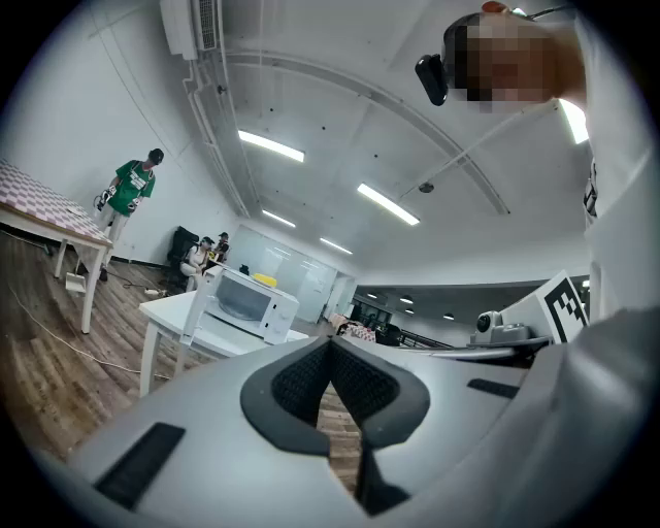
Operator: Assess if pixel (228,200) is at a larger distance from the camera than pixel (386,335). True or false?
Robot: True.
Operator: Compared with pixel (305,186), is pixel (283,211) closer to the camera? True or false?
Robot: False.
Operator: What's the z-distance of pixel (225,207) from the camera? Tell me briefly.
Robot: 4.43 m.
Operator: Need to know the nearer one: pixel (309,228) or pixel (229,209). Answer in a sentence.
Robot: That's pixel (229,209).
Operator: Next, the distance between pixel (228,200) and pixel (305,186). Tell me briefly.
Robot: Around 2.65 m, point to point.
